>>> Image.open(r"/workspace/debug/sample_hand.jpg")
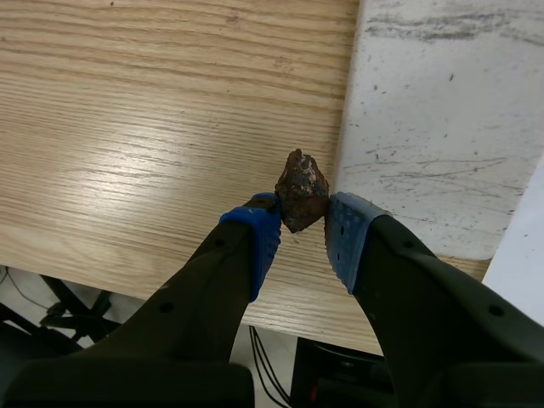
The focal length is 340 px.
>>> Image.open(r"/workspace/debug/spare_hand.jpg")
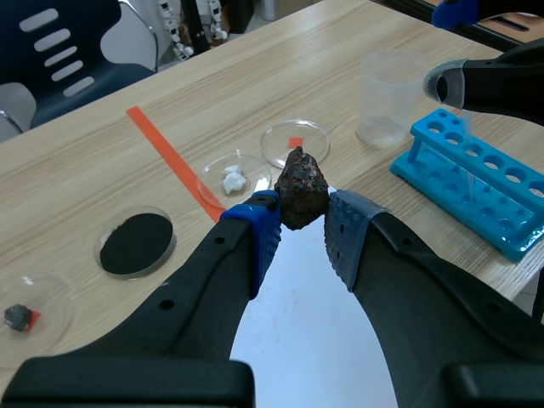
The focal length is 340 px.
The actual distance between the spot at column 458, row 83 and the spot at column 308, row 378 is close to 24.3 centimetres.
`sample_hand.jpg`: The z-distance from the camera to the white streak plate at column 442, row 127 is 10.1 centimetres.
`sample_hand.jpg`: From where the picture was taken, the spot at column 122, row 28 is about 11.9 centimetres away.
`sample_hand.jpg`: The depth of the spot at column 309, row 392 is 45.5 centimetres.
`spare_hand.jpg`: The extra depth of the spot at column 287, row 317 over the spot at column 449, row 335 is 23.2 centimetres.
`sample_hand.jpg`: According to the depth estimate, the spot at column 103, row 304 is 105.7 centimetres from the camera.
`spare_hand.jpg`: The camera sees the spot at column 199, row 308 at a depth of 7.8 centimetres.
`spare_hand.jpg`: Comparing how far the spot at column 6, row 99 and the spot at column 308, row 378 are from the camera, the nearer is the spot at column 308, row 378.
